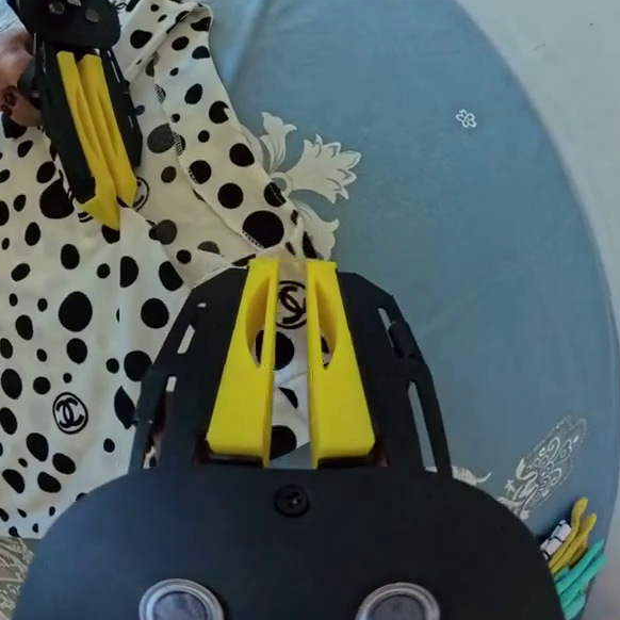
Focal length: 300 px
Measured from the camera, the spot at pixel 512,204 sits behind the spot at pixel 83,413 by 6.4 cm.
